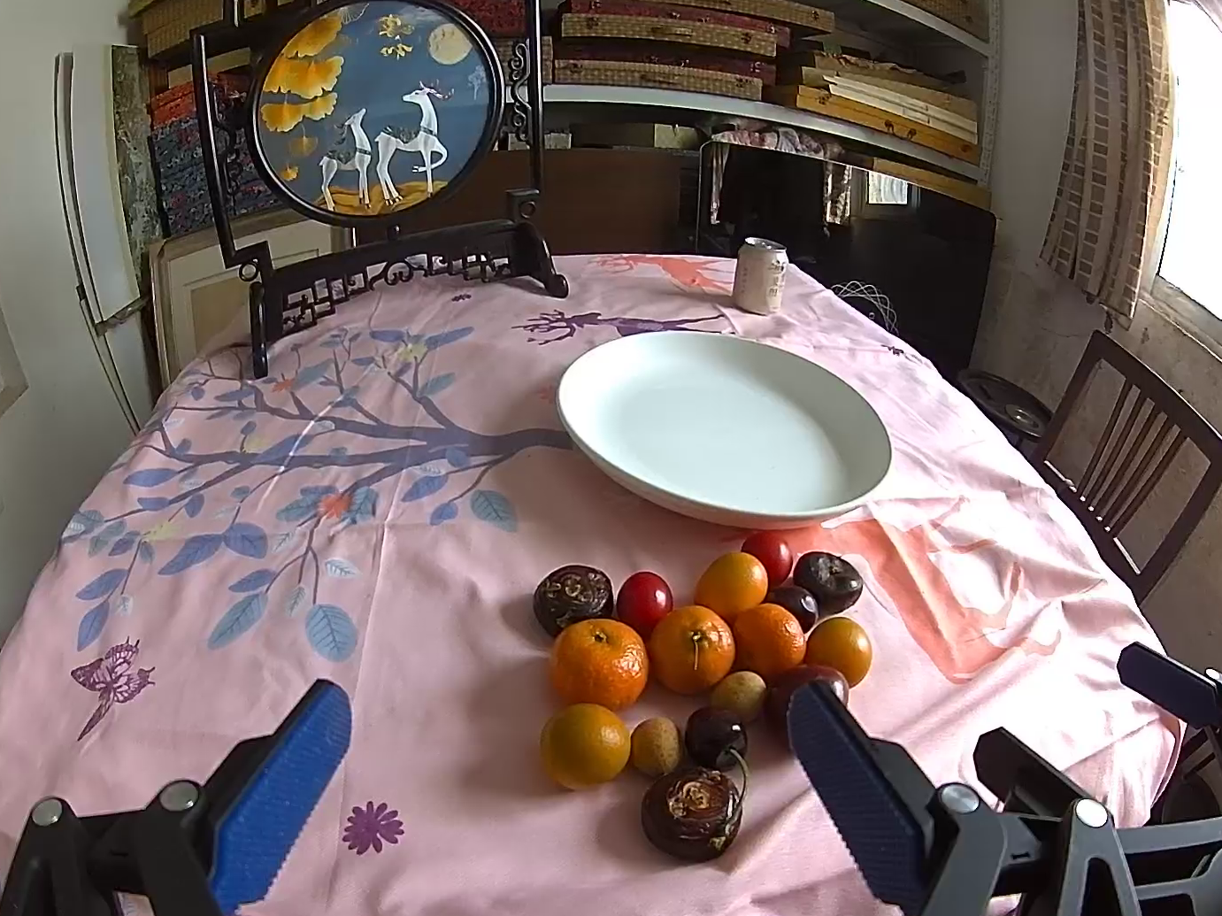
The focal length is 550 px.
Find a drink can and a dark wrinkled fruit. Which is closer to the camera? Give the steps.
Drink can: at (761, 267), depth ≈ 57.6 cm
Dark wrinkled fruit: at (574, 595), depth ≈ 26.8 cm
Comparison: 26.8 < 57.6
Closer: dark wrinkled fruit
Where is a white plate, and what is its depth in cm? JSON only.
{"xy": [732, 431], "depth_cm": 40.2}
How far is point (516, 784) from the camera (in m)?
0.212
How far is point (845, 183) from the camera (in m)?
1.062
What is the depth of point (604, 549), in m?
0.318
